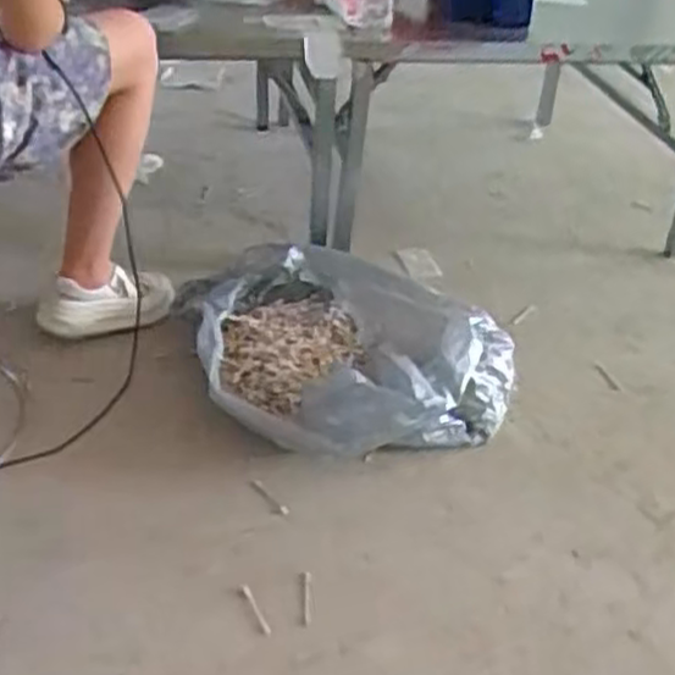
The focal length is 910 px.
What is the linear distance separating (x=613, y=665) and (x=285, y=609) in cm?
39.8

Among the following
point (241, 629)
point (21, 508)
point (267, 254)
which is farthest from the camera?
point (267, 254)

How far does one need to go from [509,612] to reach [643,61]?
995 millimetres

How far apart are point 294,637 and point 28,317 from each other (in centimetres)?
71.9

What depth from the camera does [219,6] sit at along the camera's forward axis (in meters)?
1.47

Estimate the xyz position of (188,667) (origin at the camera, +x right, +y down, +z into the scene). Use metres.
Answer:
(-0.168, 0.371, 1.038)

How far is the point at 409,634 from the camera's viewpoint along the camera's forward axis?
1.11m

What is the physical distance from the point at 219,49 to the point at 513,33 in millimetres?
527

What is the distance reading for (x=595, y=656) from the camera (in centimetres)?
110.2

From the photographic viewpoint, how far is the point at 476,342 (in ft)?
4.65

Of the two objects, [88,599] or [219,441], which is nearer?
[88,599]

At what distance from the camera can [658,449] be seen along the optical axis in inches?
56.77

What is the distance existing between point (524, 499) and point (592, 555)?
126 mm

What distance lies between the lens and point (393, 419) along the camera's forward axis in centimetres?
126.9

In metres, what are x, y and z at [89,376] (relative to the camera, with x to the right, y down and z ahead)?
(-0.395, 0.062, 1.453)

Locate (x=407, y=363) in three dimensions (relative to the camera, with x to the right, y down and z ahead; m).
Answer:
(0.101, 0.037, 1.322)

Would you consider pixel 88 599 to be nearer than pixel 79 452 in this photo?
Yes

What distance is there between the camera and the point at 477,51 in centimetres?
147.8

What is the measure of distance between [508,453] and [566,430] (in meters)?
0.13

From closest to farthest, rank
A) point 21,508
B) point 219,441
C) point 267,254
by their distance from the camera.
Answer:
point 21,508 < point 219,441 < point 267,254

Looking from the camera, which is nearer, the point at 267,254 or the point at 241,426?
the point at 241,426

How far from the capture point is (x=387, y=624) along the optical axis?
1.12 metres

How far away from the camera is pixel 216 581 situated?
45.68 inches
